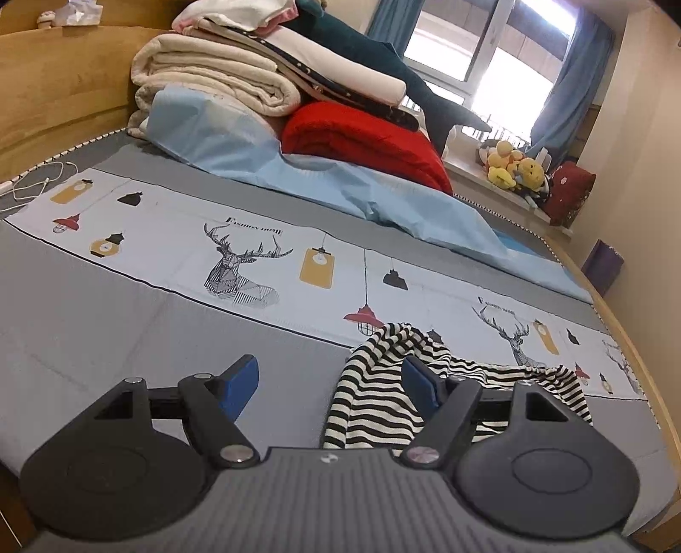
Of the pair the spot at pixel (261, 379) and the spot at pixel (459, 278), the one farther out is the spot at pixel (459, 278).
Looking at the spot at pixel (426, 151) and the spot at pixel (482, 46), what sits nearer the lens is the spot at pixel (426, 151).
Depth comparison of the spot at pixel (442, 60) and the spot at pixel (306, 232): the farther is the spot at pixel (442, 60).
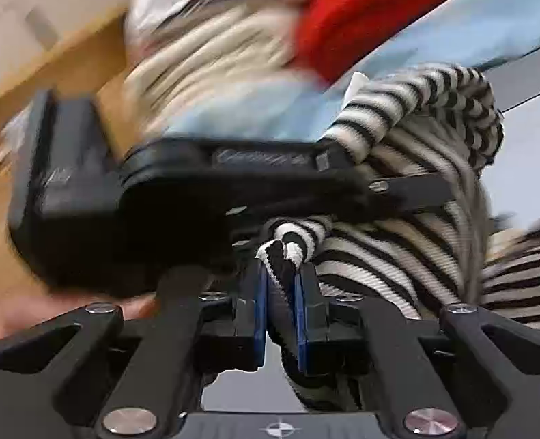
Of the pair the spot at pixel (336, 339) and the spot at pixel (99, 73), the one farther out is the spot at pixel (99, 73).
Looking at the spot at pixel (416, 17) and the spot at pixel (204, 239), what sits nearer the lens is the spot at pixel (204, 239).
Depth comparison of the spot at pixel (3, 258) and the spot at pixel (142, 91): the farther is the spot at pixel (142, 91).
